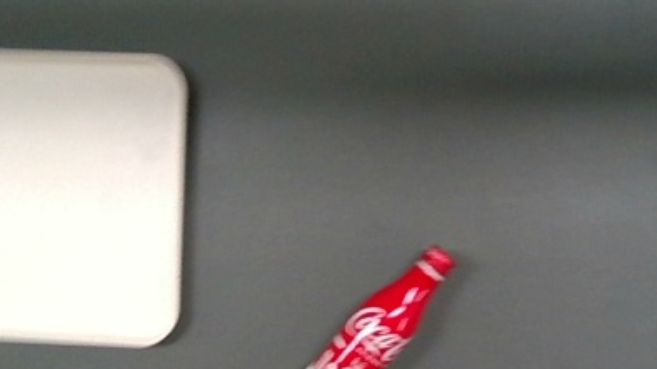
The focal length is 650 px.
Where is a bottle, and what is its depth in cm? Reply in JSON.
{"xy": [381, 328], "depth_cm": 54.8}
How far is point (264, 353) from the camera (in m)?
0.601
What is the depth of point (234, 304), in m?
0.602
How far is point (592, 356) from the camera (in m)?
0.588
